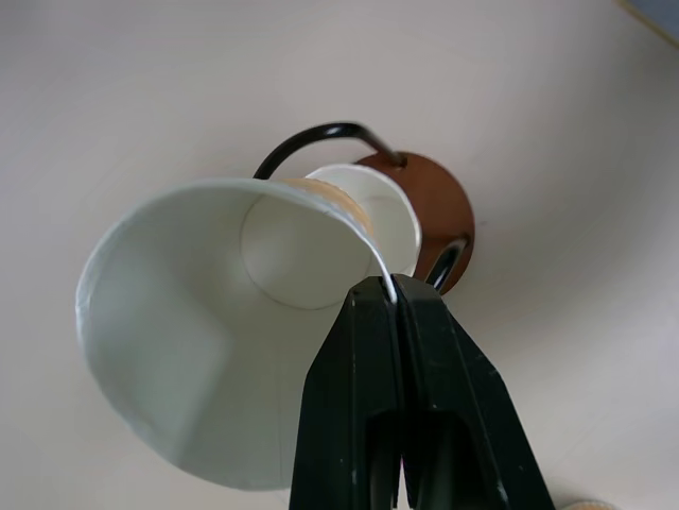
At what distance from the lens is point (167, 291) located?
10.4 centimetres

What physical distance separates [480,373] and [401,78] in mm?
239

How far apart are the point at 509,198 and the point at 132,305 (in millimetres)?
226

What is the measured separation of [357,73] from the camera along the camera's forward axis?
270 mm

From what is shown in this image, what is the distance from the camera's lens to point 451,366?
0.06 meters

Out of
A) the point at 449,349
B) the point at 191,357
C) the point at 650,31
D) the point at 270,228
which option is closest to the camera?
the point at 449,349

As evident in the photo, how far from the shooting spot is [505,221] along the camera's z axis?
256mm

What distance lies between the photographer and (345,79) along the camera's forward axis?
0.893 ft

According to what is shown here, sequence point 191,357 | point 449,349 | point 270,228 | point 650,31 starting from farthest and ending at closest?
point 650,31, point 270,228, point 191,357, point 449,349

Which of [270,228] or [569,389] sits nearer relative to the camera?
[270,228]

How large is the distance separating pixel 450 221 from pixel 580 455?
0.555 feet

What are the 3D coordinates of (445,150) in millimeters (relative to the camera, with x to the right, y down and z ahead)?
(65, -66, 260)

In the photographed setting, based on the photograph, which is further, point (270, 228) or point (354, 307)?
point (270, 228)

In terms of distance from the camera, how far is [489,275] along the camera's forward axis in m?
0.26

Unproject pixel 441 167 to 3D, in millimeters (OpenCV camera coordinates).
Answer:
(63, -54, 258)

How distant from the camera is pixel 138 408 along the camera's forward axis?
3.53 inches

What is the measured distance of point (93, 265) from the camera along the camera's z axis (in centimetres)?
8.0

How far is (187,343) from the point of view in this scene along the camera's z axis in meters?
0.11

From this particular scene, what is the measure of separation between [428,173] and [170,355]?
0.20 metres

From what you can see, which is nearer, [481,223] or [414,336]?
[414,336]

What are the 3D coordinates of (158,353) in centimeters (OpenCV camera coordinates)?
(-4.3, 2.3, 9.9)

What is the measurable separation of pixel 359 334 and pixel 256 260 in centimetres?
10.1
